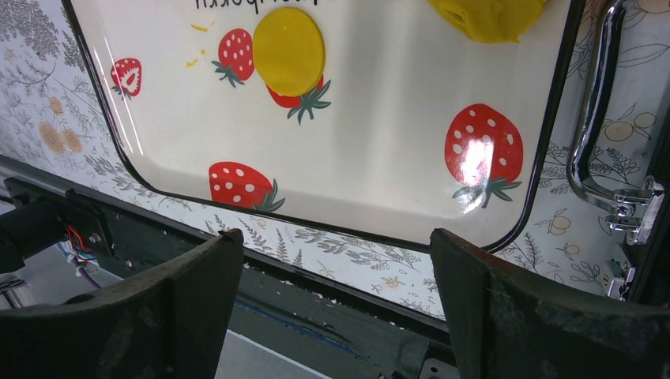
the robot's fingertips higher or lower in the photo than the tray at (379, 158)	lower
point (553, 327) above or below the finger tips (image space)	below
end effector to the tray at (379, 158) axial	3.4 in
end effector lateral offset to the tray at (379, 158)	1.1 in right
